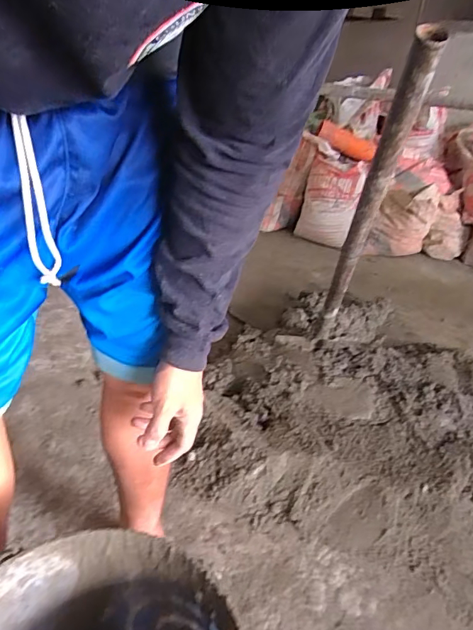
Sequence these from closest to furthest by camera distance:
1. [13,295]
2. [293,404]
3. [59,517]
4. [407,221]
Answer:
[13,295] → [59,517] → [293,404] → [407,221]

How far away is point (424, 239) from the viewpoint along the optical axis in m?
2.302

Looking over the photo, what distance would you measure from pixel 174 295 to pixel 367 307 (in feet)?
4.059

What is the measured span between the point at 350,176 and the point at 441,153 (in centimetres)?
65.0

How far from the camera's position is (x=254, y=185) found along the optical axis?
40.4 cm

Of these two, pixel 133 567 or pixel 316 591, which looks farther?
pixel 316 591

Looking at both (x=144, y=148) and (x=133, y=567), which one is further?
(x=133, y=567)

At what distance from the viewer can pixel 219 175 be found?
397mm

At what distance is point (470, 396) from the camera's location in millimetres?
1142

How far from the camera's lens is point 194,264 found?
43.1cm

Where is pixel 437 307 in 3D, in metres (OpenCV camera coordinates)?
(0.812, -0.029, 1.778)

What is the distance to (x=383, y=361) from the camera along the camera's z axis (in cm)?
123.2

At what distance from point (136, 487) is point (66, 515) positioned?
0.285 meters

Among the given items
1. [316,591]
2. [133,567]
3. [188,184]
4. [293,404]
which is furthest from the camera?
[293,404]

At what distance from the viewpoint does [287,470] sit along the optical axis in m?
0.911

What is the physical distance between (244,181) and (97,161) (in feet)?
0.499

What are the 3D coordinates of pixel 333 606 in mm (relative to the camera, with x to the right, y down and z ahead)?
(163, 490, 740)

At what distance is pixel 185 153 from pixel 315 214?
1.791 meters

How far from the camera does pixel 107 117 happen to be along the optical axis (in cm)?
42.7

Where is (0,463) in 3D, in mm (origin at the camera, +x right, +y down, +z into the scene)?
(-300, 188, 559)

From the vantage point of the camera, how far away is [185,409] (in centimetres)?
47.9

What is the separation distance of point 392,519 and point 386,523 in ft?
0.046
